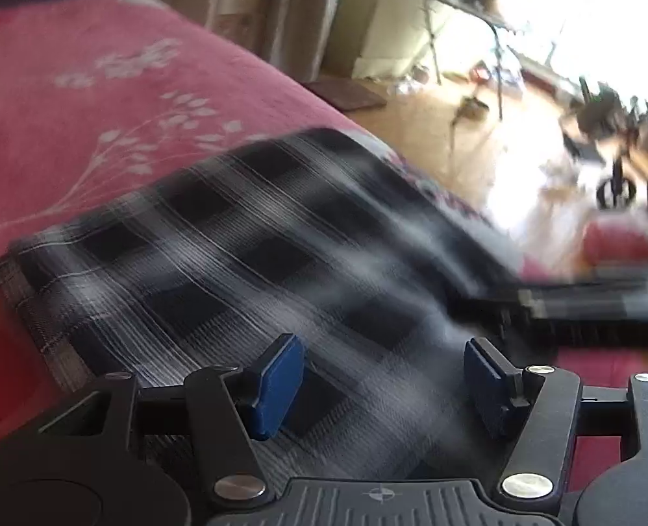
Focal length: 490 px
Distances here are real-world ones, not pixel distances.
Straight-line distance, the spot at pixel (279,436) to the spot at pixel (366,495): 0.117 metres.
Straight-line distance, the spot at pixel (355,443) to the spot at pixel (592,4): 3.121 metres.
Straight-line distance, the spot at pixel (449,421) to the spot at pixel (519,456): 0.129 metres.
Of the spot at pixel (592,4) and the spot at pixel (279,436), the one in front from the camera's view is the spot at pixel (279,436).
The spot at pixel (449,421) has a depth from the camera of 0.192 metres.
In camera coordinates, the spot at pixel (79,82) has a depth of 0.412 metres.
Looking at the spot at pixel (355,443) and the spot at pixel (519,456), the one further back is the spot at pixel (355,443).
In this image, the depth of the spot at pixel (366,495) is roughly 0.065 metres.
